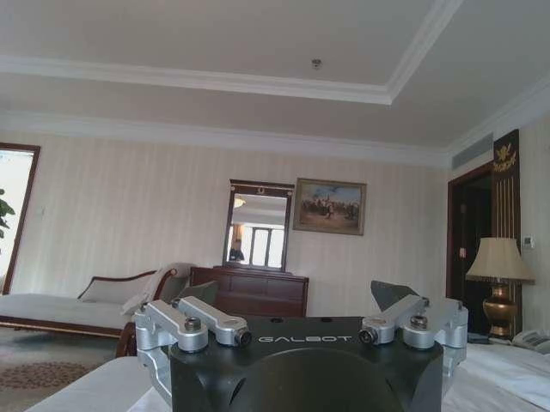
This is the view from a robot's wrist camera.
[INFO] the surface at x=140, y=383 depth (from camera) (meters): 1.331
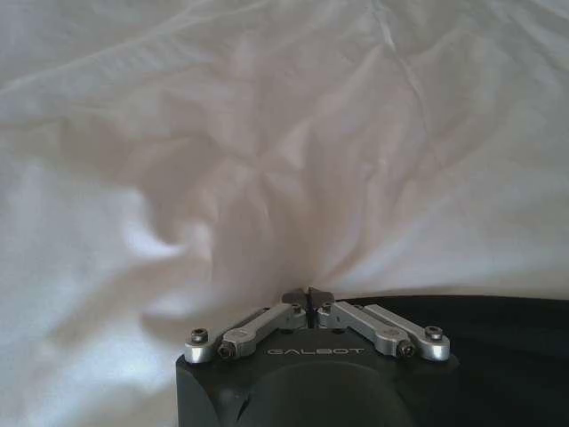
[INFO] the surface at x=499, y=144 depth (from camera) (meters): 0.357
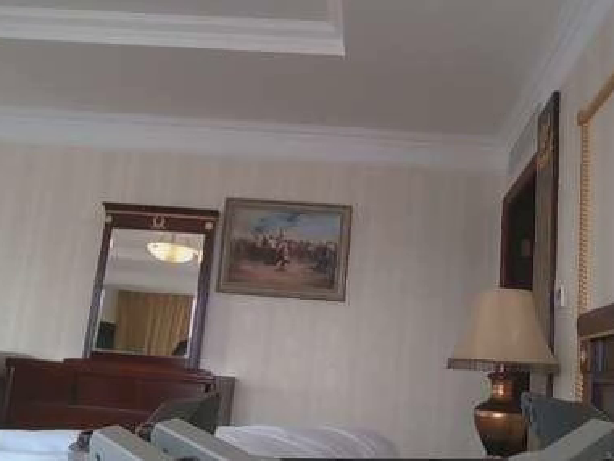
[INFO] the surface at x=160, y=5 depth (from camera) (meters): 3.189
